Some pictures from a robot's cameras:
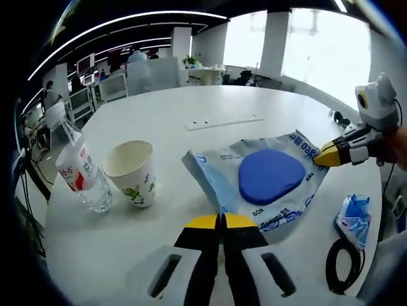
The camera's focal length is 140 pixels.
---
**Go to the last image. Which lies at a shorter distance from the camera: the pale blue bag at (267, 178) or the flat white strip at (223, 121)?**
Should be the pale blue bag.

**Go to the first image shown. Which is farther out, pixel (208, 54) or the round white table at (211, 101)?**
Pixel (208, 54) is farther.

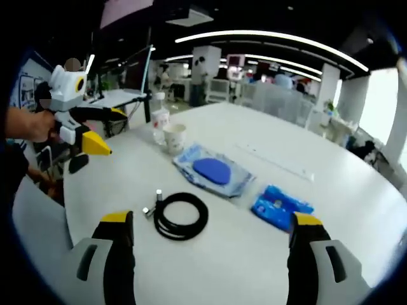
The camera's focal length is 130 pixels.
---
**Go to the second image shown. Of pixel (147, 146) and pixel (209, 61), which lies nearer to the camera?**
The closer one is pixel (147, 146).

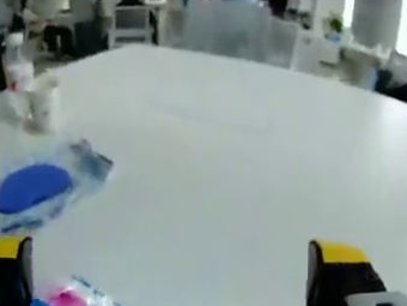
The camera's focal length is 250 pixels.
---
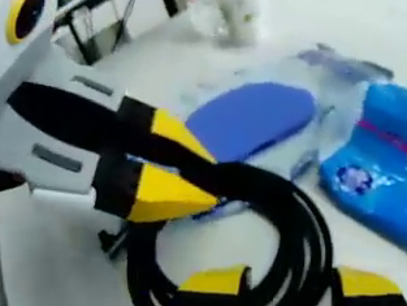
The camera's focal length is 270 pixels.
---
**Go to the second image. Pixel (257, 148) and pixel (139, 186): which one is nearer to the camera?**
Closer: pixel (139, 186)

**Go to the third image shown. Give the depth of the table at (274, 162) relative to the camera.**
Close to 39.8 cm.

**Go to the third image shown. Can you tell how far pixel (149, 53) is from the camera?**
About 95.5 cm from the camera.

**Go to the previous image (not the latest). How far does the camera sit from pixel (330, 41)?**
Its depth is about 271.3 cm.

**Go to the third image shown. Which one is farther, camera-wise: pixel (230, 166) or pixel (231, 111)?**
Pixel (231, 111) lies farther out.

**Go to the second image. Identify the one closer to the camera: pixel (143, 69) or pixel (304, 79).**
Should be pixel (143, 69).

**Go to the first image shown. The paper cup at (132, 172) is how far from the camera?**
Somewhere near 12.6 cm.

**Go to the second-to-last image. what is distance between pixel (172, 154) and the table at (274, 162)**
Somewhere around 16.2 cm.

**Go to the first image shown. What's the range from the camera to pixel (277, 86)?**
199.8 cm from the camera.

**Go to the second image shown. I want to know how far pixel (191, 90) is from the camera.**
Maybe 341.6 cm.

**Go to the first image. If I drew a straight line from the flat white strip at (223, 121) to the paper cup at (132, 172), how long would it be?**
It comes to 33.1 cm.

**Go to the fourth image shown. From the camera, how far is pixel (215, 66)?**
It's about 30.6 cm away.

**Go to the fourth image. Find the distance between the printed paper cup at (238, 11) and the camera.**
Close to 29.1 cm.

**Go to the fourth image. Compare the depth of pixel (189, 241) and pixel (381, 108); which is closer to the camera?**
That's pixel (381, 108).

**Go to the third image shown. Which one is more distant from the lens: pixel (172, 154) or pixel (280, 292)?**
The farther one is pixel (172, 154).

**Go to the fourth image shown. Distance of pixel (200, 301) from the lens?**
Maybe 8.3 cm.

